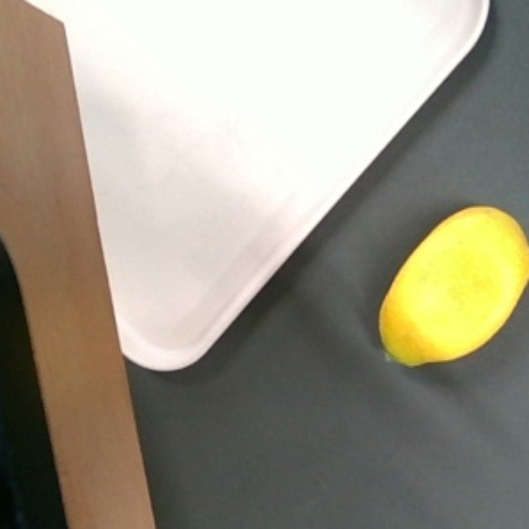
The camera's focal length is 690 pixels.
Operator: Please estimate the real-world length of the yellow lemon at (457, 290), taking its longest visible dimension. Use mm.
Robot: 86
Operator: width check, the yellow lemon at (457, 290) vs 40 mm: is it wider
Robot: yes
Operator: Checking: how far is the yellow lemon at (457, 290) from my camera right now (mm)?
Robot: 312
